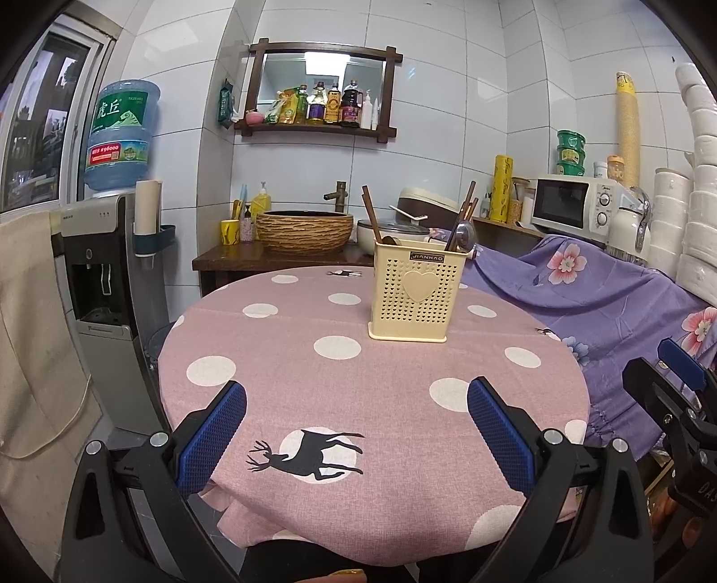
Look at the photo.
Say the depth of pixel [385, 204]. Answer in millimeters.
I'd estimate 1318 mm.
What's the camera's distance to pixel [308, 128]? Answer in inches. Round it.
I'd estimate 42 in.
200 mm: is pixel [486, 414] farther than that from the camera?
no
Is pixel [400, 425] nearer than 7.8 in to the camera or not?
no
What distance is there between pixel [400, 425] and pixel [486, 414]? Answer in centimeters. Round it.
Somewhere around 20 cm.
